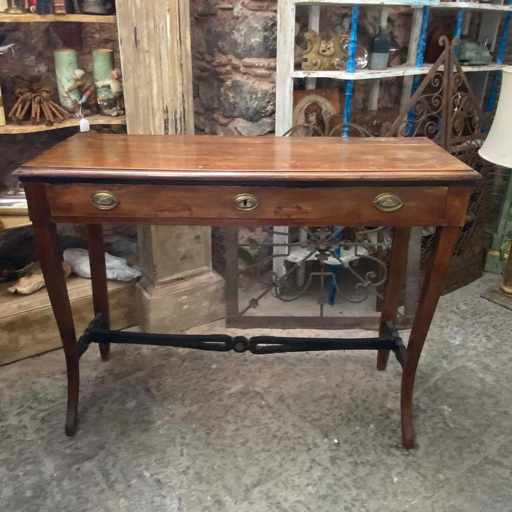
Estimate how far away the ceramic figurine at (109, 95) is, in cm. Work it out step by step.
Opposite edges: (112, 70), (115, 116)
Actual span ≈ 19.4 cm
Span in the image = √((115 - 112)² + (116 - 70)²) = 46 px
Focal length ≈ 500 px
Depth = focal length × actual span / span in the image = 500 × 19.4 / 46 = 210.9 cm
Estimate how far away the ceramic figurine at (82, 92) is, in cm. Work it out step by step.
Opposite edges: (72, 73), (96, 108)
Actual span ≈ 18.1 cm
Span in the image = √((96 - 72)² + (108 - 73)²) = 42 px
Depth = focal length × actual span / span in the image = 500 × 18.1 / 42 = 215.5 cm
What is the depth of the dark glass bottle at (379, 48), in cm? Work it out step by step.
Opposite edges: (382, 26), (377, 70)
Actual span ≈ 21.0 cm
Span in the image = √((382 - 377)² + (70 - 26)²) = 44 px
Depth = focal length × actual span / span in the image = 500 × 21.0 / 44 = 238.6 cm
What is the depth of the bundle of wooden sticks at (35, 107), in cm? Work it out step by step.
Opposite edges: (8, 113), (69, 117)
Actual span ≈ 25.1 cm
Span in the image = √((69 - 8)² + (117 - 113)²) = 61 px
Depth = focal length × actual span / span in the image = 500 × 25.1 / 61 = 205.7 cm
